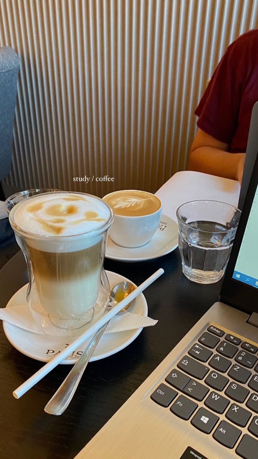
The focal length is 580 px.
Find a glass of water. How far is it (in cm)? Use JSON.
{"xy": [205, 238], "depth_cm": 65.1}
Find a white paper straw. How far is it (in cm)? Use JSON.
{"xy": [82, 337], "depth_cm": 52.8}
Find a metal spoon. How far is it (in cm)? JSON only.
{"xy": [84, 358], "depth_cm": 51.6}
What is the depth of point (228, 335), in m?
0.543
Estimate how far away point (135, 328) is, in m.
0.552
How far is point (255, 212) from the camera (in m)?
0.551
